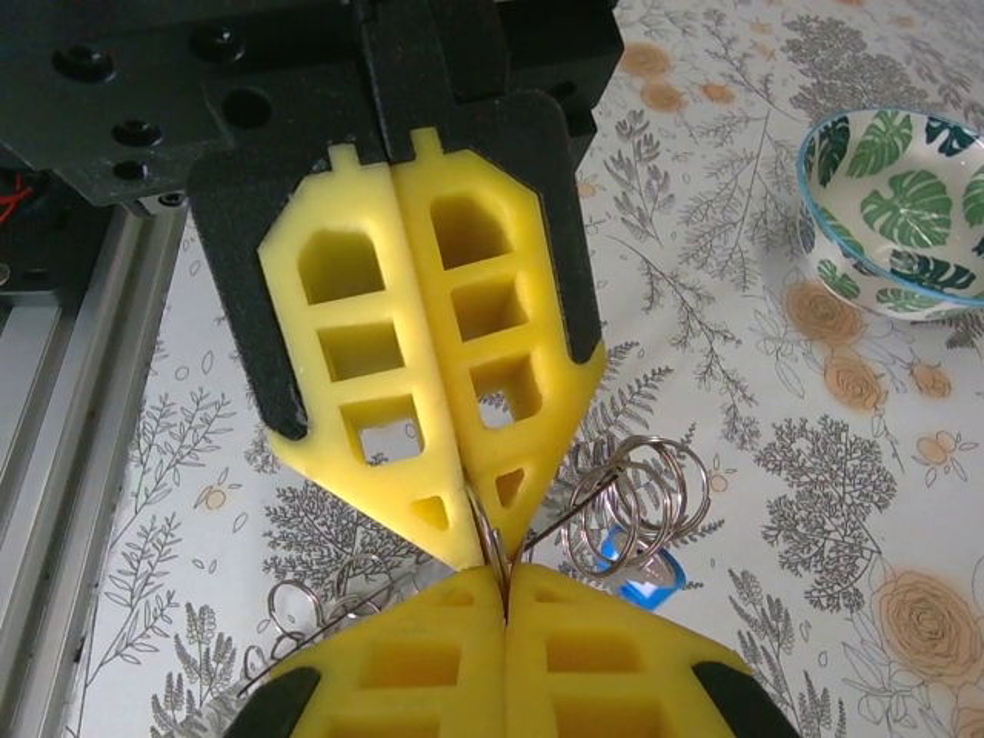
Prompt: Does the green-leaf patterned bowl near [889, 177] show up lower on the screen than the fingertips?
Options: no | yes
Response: no

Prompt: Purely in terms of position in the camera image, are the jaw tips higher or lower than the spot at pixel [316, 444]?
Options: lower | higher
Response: lower

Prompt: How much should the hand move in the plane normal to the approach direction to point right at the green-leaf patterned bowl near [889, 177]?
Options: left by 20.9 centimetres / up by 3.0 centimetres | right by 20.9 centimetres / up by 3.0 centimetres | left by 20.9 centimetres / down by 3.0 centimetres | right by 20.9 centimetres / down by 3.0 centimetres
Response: right by 20.9 centimetres / up by 3.0 centimetres

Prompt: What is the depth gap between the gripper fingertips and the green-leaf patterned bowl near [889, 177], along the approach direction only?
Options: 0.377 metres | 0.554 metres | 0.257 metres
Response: 0.257 metres

